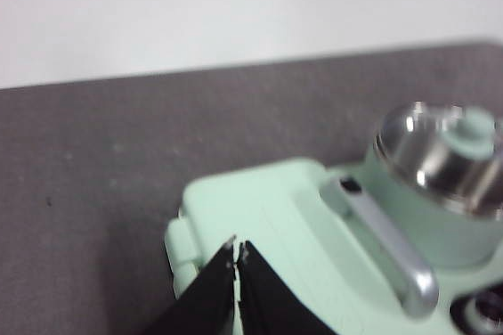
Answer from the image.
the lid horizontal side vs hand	Right
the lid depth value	40 cm
